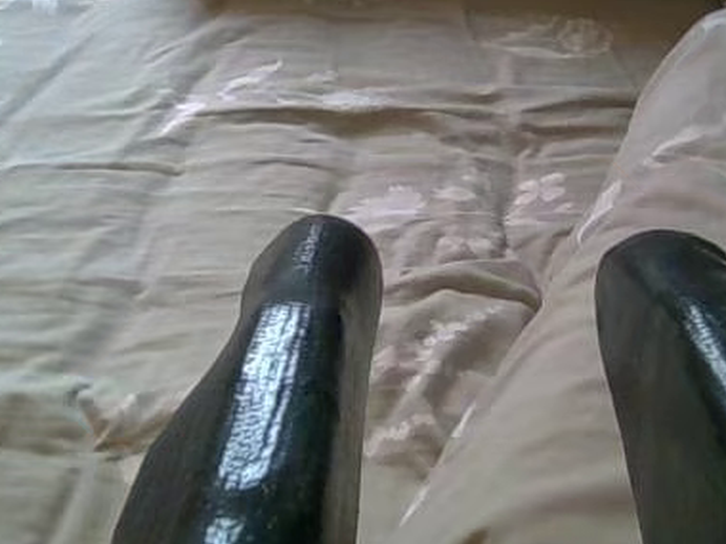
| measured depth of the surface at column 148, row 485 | 66 mm. |
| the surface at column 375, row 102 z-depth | 685 mm. |
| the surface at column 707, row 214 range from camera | 415 mm. |
